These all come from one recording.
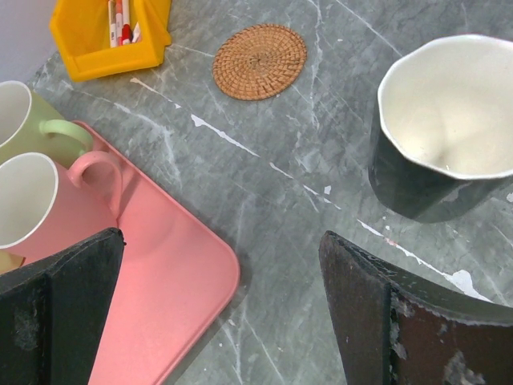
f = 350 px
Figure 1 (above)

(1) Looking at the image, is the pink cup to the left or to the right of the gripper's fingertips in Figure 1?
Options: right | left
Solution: left
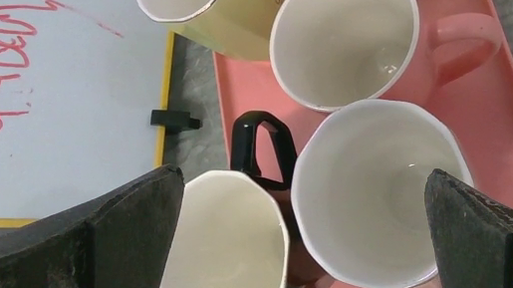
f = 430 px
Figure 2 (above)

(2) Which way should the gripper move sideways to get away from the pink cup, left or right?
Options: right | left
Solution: left
